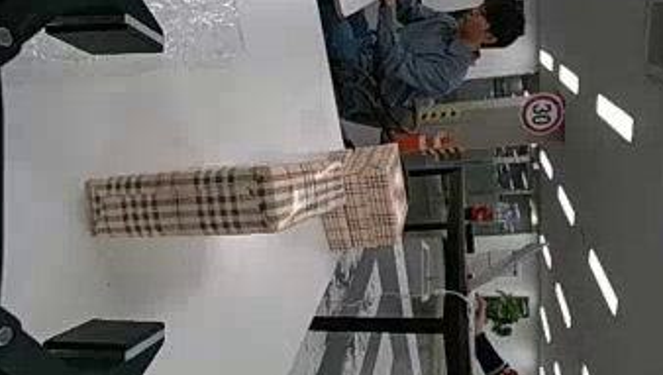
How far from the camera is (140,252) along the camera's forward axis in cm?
25.5

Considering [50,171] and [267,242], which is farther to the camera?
[267,242]

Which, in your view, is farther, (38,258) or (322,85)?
(322,85)

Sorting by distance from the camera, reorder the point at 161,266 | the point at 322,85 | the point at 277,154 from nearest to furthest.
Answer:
the point at 161,266, the point at 277,154, the point at 322,85

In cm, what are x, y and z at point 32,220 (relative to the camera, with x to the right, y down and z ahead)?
(-13.2, 1.5, 19.6)

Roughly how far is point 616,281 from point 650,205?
1.422 metres

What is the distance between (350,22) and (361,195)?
153.9 cm

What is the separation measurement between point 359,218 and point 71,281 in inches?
14.21

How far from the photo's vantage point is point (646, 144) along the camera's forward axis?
3.820 m

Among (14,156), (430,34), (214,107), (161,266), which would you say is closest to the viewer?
(14,156)

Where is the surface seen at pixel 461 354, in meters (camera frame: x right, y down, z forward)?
(0.325, 0.415, 1.039)

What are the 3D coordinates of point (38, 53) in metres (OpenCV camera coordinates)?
(-0.133, -0.061, 0.201)

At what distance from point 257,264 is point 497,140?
21.015ft

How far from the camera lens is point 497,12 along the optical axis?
1645mm

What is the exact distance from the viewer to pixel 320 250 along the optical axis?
0.537 meters

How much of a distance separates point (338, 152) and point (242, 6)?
0.250 metres

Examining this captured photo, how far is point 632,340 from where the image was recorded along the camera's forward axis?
4429 millimetres

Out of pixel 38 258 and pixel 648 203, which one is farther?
pixel 648 203

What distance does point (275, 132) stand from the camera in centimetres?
43.9

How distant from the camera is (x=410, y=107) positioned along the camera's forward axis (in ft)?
6.745

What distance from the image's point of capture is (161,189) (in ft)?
0.677

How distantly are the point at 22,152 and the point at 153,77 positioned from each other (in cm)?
10.1

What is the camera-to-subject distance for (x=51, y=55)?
8.16 inches
